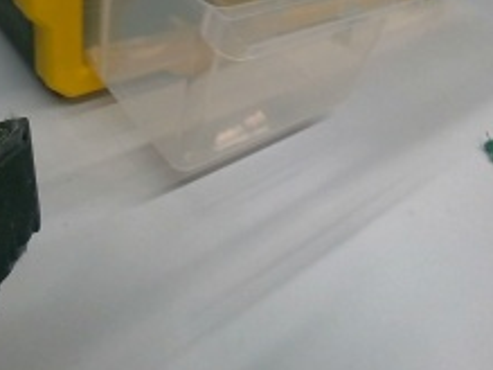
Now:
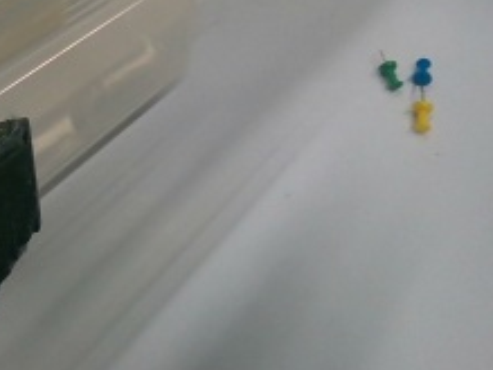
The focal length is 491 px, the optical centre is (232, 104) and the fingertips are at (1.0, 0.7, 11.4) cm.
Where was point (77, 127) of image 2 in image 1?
[267, 120]
